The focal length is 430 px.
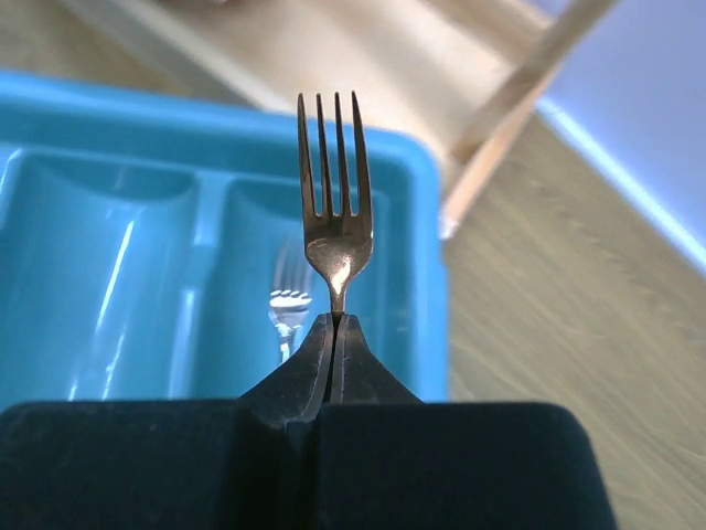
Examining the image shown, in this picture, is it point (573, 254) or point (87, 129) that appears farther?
point (573, 254)

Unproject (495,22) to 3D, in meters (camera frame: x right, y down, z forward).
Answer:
(0.126, -0.221, 0.388)

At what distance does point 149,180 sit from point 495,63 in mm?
325

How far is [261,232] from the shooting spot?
30.7 centimetres

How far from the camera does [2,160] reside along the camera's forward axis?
0.827 ft

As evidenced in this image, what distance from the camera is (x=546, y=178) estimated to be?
1.293 feet

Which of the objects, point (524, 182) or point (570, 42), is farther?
point (524, 182)

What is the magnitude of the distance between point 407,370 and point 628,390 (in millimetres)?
239

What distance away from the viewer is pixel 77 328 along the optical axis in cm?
27.1

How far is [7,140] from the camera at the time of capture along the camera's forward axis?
0.25m

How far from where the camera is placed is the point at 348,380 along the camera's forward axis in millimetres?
88

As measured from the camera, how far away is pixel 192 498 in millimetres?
30

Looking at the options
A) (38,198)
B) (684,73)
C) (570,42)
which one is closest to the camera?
(570,42)

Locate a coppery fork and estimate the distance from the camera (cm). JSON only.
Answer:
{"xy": [338, 245], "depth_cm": 14.8}

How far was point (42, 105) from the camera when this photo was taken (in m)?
0.23

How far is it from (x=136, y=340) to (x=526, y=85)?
0.30m

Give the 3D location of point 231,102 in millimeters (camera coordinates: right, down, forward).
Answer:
(-90, -119, 311)

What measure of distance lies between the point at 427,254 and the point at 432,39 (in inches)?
10.07
